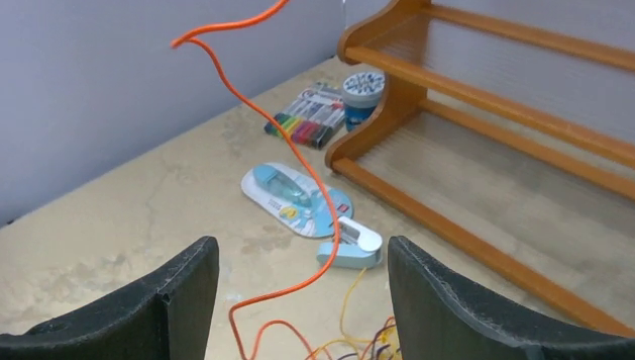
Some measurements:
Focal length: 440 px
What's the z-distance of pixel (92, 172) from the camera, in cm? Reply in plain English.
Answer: In this image, the depth of pixel (92, 172) is roughly 68.9 cm.
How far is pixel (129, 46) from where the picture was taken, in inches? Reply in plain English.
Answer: In camera coordinates, pixel (129, 46) has a depth of 25.1 in.
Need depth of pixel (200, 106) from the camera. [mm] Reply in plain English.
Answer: Seen from the camera, pixel (200, 106) lies at a depth of 754 mm.
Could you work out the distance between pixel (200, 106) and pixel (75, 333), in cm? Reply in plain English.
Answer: The actual distance between pixel (200, 106) and pixel (75, 333) is close to 72.3 cm.
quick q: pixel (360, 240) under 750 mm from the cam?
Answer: Yes
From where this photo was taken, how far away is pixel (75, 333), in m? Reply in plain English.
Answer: Pixel (75, 333) lies at roughly 0.066 m from the camera.
